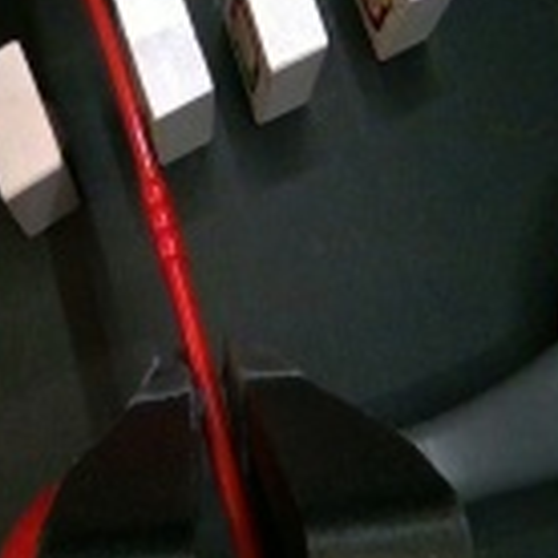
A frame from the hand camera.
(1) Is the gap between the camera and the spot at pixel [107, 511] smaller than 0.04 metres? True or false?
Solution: False
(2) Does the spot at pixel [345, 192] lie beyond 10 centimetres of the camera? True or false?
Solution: True
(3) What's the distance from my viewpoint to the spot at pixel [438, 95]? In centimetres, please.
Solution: 25.4 centimetres
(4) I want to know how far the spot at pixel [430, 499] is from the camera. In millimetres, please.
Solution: 77 millimetres
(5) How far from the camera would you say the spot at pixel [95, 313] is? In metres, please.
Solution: 0.217 metres
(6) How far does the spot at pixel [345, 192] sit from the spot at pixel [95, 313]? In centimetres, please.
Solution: 9.7 centimetres
